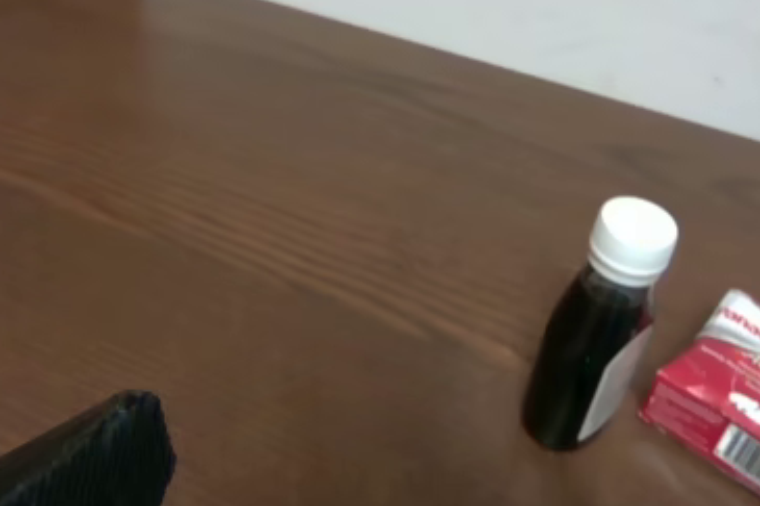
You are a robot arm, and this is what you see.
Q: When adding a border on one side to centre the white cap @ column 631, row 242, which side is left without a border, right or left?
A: Left
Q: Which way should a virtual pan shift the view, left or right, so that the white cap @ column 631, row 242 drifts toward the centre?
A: Right
